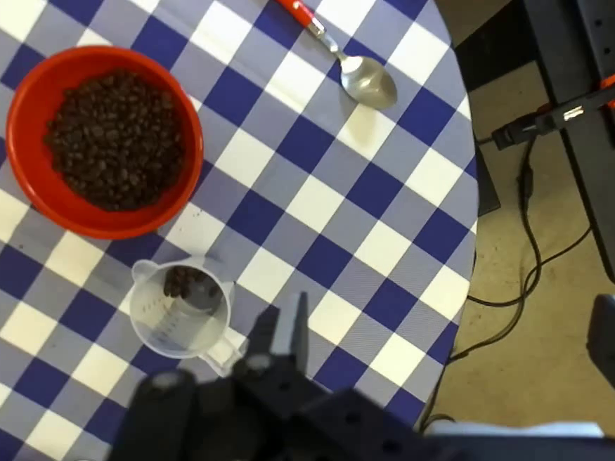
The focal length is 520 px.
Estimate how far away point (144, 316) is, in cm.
48.9
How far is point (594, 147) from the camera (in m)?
0.493
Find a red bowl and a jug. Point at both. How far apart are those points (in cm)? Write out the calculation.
Red bowl: at (30, 144), depth ≈ 44.5 cm
Jug: at (169, 326), depth ≈ 49.7 cm
Offset across the image ≈ 19.4 cm
Depth offset = 49.7 - 44.5 = 5.2 cm
Straight-line distance = √(offset across the image² + depth offset²) = √(19.4² + 5.2²) = 20.1 cm
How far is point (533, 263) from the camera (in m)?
1.398
